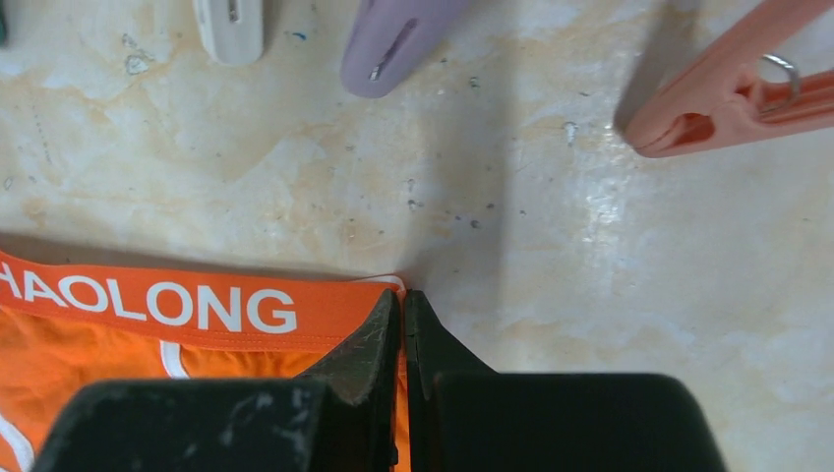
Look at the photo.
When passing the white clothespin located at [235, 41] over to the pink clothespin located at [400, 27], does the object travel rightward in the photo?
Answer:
yes
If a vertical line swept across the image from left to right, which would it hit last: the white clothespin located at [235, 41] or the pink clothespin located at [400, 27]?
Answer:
the pink clothespin
